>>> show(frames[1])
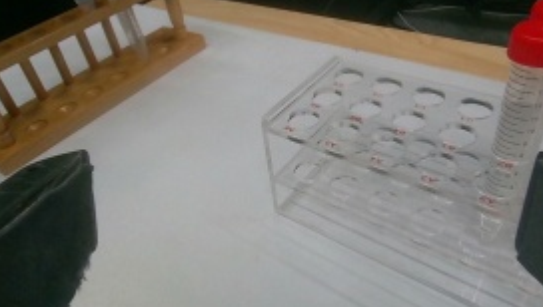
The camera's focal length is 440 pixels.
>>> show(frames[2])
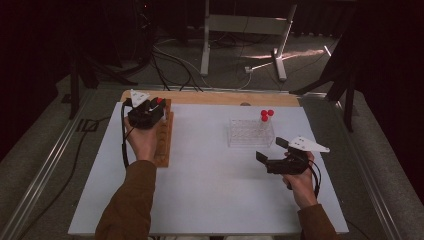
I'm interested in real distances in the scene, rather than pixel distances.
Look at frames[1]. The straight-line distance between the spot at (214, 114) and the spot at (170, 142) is five centimetres.
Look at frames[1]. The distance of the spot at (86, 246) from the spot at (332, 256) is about nineteen centimetres.
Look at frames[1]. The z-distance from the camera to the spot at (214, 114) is thirty-seven centimetres.
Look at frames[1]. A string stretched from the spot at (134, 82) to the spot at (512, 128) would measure thirty-three centimetres.
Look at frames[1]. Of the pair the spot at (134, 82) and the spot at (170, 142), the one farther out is the spot at (134, 82).
